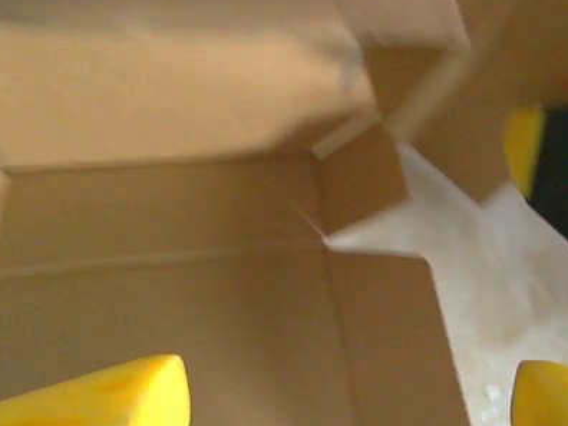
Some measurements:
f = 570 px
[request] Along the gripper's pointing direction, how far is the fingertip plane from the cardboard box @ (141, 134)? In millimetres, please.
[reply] 153 millimetres.
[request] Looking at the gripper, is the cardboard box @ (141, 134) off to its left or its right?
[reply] Left.
